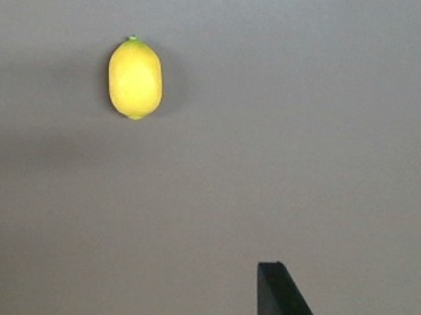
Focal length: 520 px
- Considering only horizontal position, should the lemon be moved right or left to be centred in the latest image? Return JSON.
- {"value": "right"}
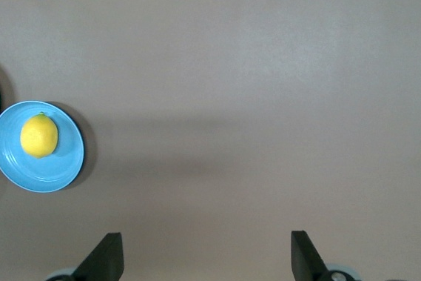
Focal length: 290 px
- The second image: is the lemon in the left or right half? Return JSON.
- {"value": "left"}
